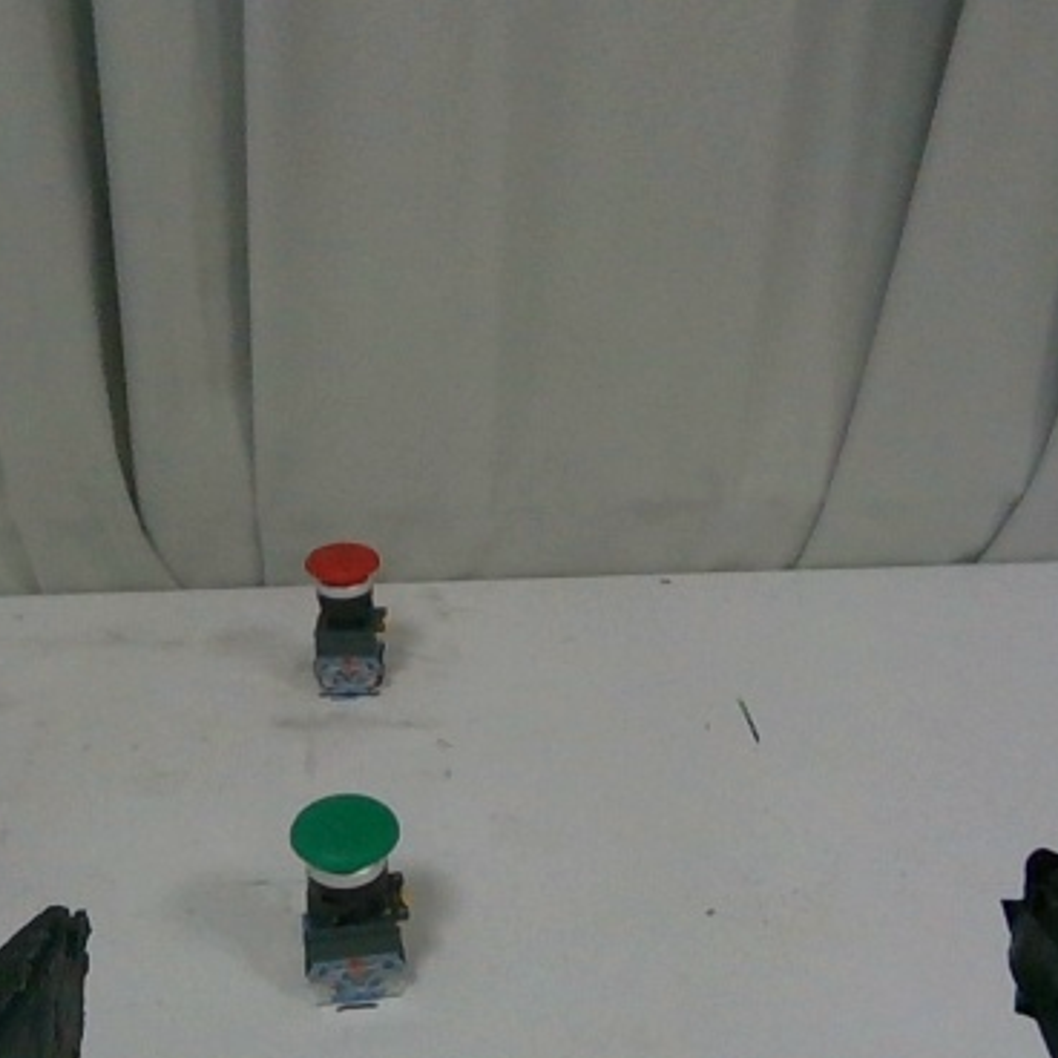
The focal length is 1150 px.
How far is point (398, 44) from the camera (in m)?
0.526
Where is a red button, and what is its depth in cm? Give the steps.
Pixel: (340, 567)
Opposite edges: (306, 564), (378, 564)
Span in pixels = 378 - 306 = 72 px
True span: about 3.7 cm
Distance = focal length * true span / span in pixels = 1150 * 3.7 / 72 = 59.1 cm
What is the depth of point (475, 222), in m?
0.575
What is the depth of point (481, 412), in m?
0.638
